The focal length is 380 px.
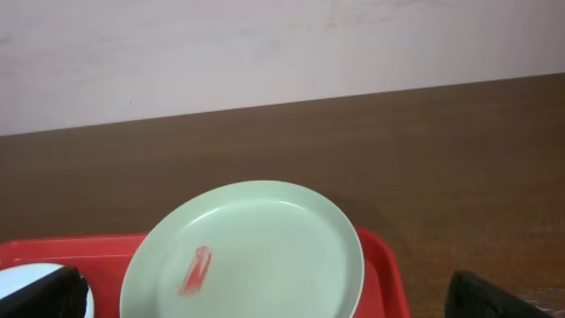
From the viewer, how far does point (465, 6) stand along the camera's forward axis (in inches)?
20.75

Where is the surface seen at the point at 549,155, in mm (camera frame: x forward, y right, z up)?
(402, 275, 4)

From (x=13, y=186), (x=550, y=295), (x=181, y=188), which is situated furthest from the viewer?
(x=13, y=186)

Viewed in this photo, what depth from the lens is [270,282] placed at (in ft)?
0.96

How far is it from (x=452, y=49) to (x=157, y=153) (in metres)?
0.46

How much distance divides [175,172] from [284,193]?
194 millimetres

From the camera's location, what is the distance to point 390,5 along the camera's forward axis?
53.3 centimetres

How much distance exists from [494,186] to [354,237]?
0.17 metres

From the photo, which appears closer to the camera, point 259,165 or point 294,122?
point 259,165

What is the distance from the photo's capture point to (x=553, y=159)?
0.40 meters

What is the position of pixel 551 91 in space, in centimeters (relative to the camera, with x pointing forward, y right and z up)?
(52.0, 36.1, 9.1)

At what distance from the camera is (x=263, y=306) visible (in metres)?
0.28

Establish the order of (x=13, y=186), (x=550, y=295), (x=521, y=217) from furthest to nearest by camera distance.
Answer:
(x=13, y=186), (x=521, y=217), (x=550, y=295)

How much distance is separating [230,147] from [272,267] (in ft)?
0.82

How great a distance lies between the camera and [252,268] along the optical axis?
30.6 centimetres

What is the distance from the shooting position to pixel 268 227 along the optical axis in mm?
336

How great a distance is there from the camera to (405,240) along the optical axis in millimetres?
331

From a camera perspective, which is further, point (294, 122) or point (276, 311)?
point (294, 122)

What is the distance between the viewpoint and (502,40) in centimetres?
54.7

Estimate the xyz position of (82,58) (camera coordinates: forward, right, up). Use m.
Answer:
(0.606, -0.334, 0.167)

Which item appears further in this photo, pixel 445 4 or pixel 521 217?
pixel 445 4

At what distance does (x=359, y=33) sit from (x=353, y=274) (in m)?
0.39
